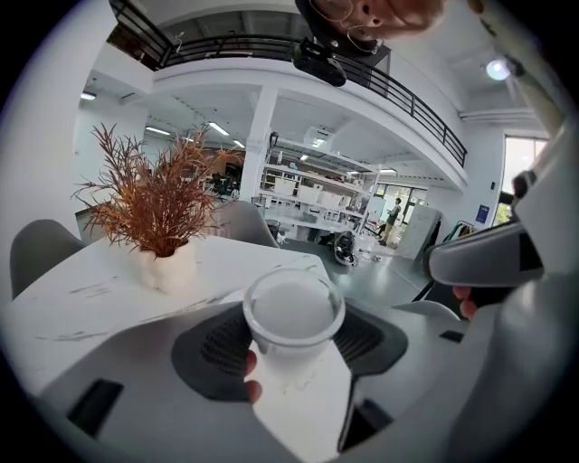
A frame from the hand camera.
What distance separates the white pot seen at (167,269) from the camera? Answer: 0.16 m
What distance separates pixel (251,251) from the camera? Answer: 0.39 m
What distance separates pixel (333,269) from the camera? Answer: 1.80 m
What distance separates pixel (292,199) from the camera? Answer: 2.15 m
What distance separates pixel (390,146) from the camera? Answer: 2.52 m
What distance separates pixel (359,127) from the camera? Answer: 2.29 m
